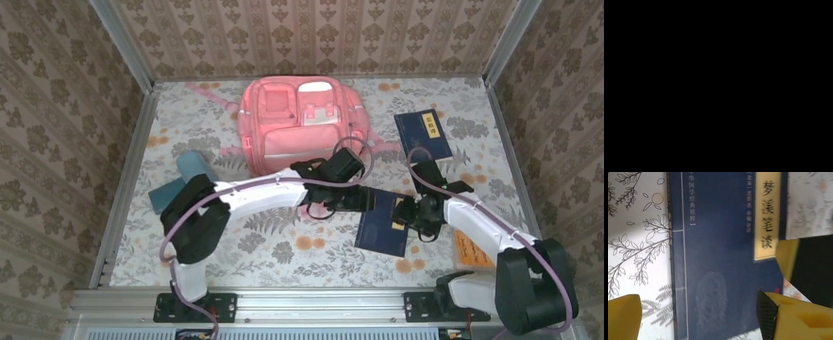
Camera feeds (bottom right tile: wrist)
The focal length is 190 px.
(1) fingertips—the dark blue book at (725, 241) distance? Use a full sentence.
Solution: The gap between the jaw tips and the dark blue book at (725, 241) is about 0.089 meters.
